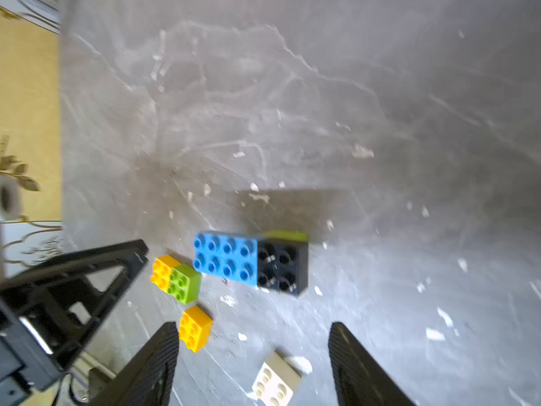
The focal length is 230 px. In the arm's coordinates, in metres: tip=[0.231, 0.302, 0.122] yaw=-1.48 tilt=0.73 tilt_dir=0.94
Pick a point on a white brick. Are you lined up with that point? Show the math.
White brick: at (275, 383)
Where the gripper would land, going straight down: (308, 285)
Gap right in the picture ≈ -0.038 m
Gap up in the picture ≈ -0.095 m
Picture right, in the arm's axes = (cos(yaw), sin(yaw)) = (cos(-1.48), sin(-1.48)) = (0.091, -0.996)
Picture up, in the arm's axes = (-sin(yaw), cos(yaw)) = (0.996, 0.091)
Move = gap right · picture right + gap up · picture up = -0.038 · (0.091, -0.996) + (-0.095) · (0.996, 0.091) = (-0.098, 0.029) m
Target = tip + move = (0.231, 0.302) + (-0.098, 0.029) = (0.133, 0.331) m
Distance to move = √((-0.098)² + 0.029²) = 0.102 m
Lined up (within 0.02 m)? 0.102 ≥ 0.02, so no
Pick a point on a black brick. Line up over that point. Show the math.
Black brick: at (282, 268)
Where the gripper would land, going straight down: (308, 285)
Gap right in the picture ≈ -0.013 m
Gap up in the picture ≈ 0.010 m
Picture right, in the arm's axes = (cos(yaw), sin(yaw)) = (cos(-1.48), sin(-1.48)) = (0.091, -0.996)
Picture up, in the arm's axes = (-sin(yaw), cos(yaw)) = (0.996, 0.091)
Move = gap right · picture right + gap up · picture up = -0.013 · (0.091, -0.996) + 0.010 · (0.996, 0.091) = (0.009, 0.014) m
Target = tip + move = (0.231, 0.302) + (0.009, 0.014) = (0.240, 0.316) m
Distance to move = √(0.009² + 0.014²) = 0.017 m
Already lined up (within 0.02 m)? 0.017 < 0.02, so yes
